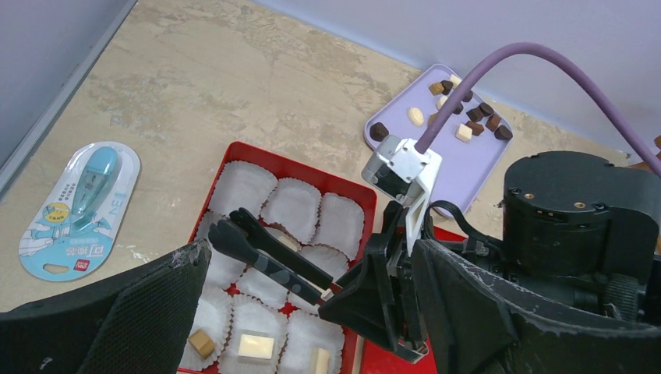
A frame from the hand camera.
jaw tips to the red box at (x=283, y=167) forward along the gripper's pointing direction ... 23.9 cm.
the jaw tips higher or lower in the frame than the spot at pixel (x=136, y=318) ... Higher.
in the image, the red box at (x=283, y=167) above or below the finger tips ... Above.
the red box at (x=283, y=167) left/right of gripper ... Left.
